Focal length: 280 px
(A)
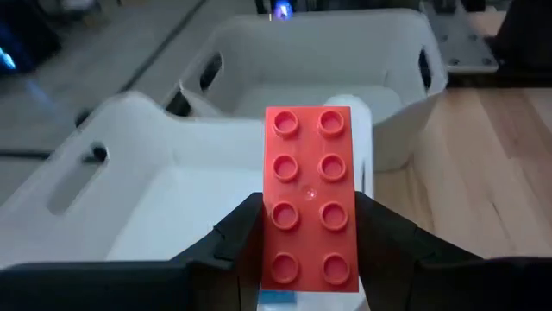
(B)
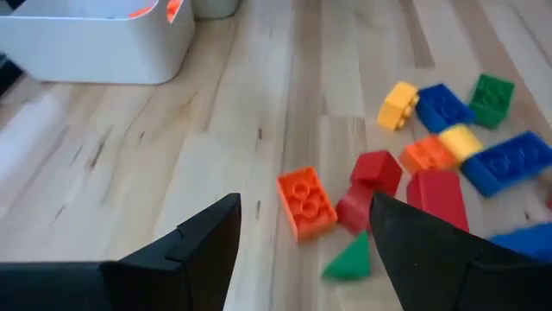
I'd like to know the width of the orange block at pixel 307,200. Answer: 3.3 cm
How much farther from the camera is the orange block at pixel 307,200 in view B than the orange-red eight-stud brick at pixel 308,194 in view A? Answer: 11.5 cm
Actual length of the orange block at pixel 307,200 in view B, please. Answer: 5.1 cm
